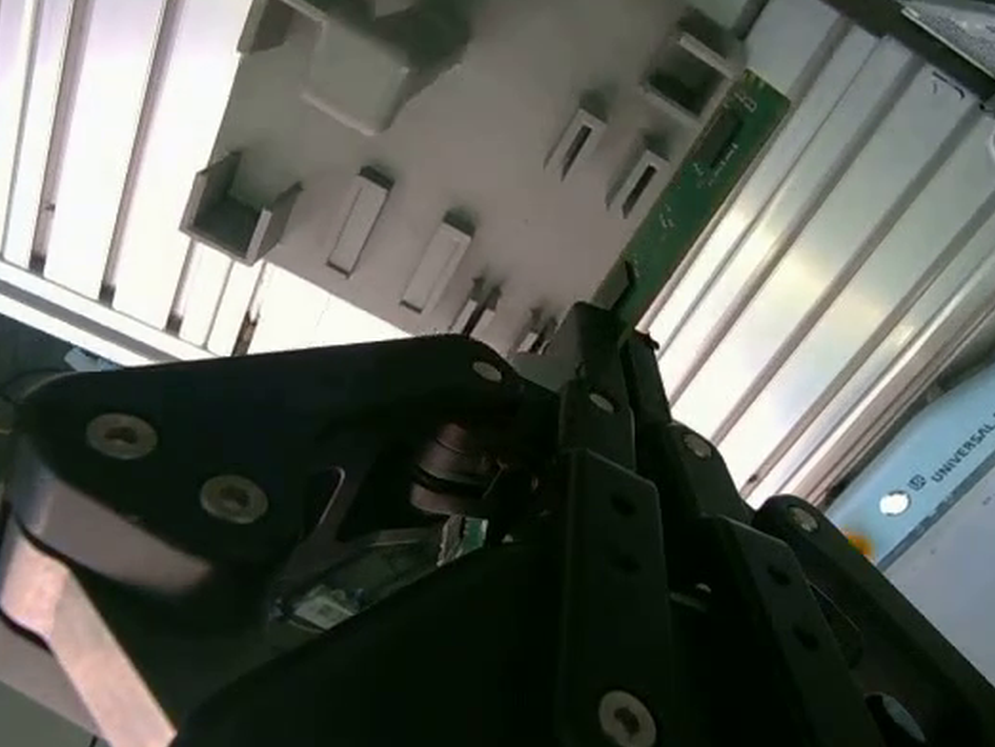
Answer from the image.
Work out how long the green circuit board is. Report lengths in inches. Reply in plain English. Estimated 2.2 inches.
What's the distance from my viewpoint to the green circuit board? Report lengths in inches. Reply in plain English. That's 6.3 inches.
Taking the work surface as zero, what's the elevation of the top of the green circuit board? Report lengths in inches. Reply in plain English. Its top is 9.1 inches up.
